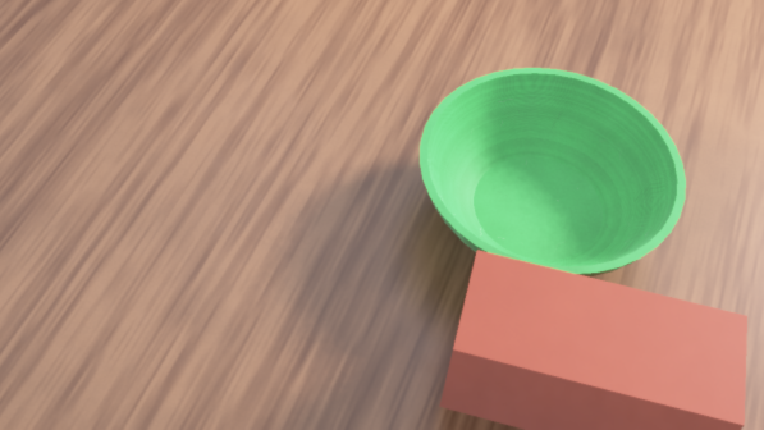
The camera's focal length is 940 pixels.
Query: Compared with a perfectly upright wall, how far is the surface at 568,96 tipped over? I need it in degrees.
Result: approximately 26°
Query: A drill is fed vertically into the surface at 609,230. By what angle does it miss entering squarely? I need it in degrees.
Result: approximately 34°
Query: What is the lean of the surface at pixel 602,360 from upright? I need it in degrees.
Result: approximately 90°
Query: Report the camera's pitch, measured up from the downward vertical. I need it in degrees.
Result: approximately 36°
